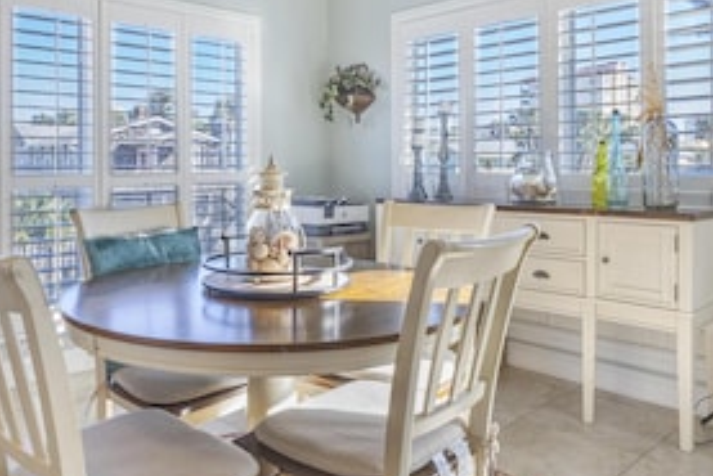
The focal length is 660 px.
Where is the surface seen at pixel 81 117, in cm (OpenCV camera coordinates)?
(-146, -65, 338)

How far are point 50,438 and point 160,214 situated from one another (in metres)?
1.59

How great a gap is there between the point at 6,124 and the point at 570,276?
108 inches

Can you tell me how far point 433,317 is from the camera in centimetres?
159

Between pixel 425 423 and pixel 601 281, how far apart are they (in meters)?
1.78

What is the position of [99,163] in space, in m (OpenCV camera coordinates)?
(-1.39, -0.41, 3.46)

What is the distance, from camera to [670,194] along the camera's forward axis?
2.95 m

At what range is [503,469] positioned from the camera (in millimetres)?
2581

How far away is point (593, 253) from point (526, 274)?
1.16ft

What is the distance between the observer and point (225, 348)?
1.37 meters

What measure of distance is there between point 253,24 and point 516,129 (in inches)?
70.8

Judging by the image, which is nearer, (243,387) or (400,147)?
(243,387)

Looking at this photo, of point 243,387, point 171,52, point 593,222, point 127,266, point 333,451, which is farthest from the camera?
point 171,52

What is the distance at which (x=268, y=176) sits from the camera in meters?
1.88

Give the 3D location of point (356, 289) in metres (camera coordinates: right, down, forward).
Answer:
(0.00, 0.14, 1.91)

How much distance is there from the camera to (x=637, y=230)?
279 cm

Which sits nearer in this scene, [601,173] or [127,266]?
[127,266]

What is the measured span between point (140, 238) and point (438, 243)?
1566 mm

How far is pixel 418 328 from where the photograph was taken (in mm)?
1288

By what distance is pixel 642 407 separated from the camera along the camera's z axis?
3.17 metres

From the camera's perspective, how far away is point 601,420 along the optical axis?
119 inches

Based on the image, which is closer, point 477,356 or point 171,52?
point 477,356

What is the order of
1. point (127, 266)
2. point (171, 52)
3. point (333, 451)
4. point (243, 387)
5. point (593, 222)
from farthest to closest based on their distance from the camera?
point (171, 52) → point (593, 222) → point (127, 266) → point (243, 387) → point (333, 451)
